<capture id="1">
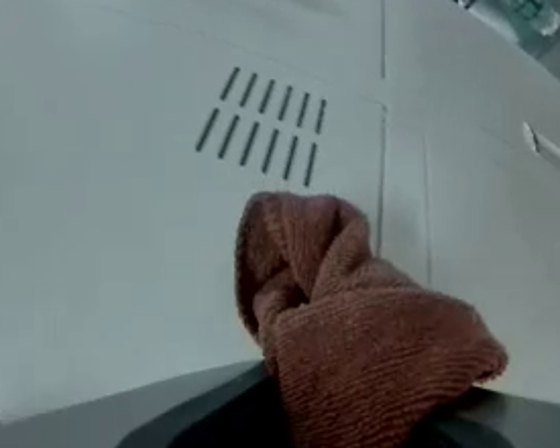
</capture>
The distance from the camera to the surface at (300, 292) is 103 millimeters.
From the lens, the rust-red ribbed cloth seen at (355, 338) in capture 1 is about 79 millimeters away.
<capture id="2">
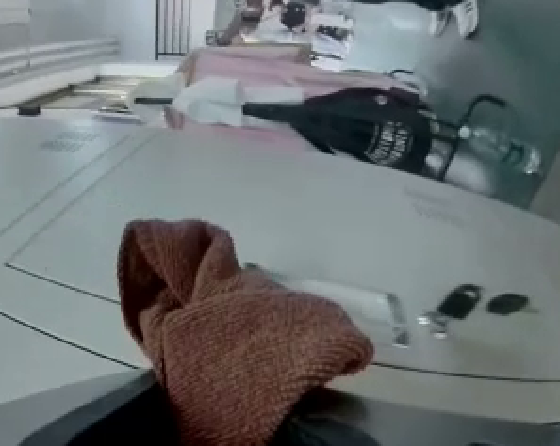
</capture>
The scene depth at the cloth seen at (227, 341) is 81 millimeters.
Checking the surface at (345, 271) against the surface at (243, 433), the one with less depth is the surface at (243, 433).
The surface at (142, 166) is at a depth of 258 millimeters.
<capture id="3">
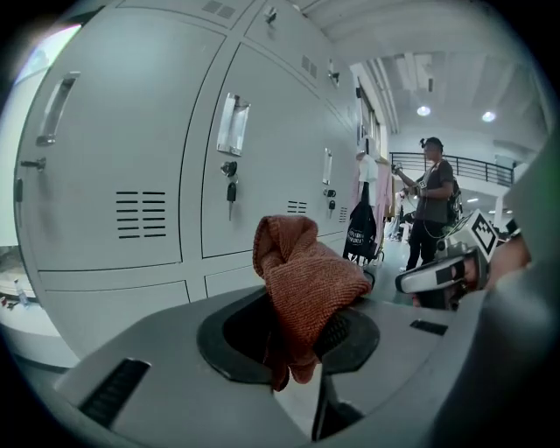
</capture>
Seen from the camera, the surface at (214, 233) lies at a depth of 192 millimeters.
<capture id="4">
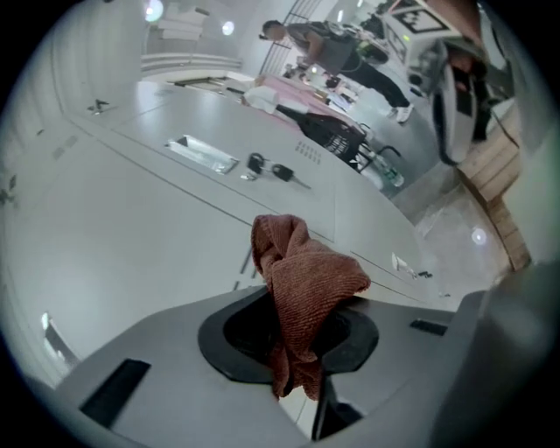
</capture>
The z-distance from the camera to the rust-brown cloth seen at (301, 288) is 82 millimeters.
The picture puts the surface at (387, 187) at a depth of 812 millimeters.
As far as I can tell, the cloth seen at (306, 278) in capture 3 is 73 millimeters from the camera.
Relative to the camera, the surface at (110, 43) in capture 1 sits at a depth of 148 millimeters.
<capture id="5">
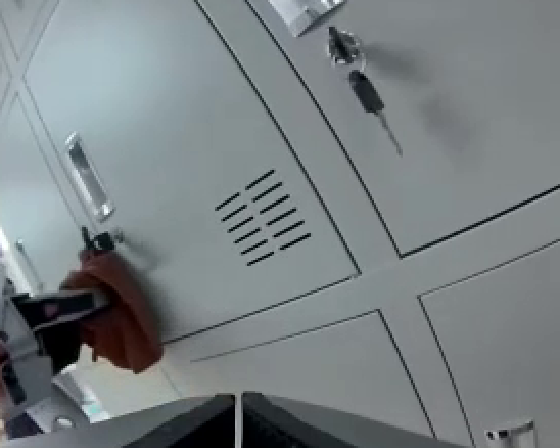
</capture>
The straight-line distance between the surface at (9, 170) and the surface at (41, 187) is 119 millimeters.
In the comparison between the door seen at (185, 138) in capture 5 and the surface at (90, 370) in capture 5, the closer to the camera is the door seen at (185, 138) in capture 5.
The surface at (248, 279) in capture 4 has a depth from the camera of 112 millimeters.
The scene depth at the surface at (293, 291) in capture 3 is 72 millimeters.
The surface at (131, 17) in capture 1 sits 160 millimeters from the camera.
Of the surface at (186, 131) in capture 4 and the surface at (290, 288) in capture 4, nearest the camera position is the surface at (290, 288) in capture 4.
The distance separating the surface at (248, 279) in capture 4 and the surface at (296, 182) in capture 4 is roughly 158 millimeters.
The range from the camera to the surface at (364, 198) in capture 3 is 1078 millimeters.
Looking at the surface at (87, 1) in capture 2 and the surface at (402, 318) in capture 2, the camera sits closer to the surface at (402, 318) in capture 2.
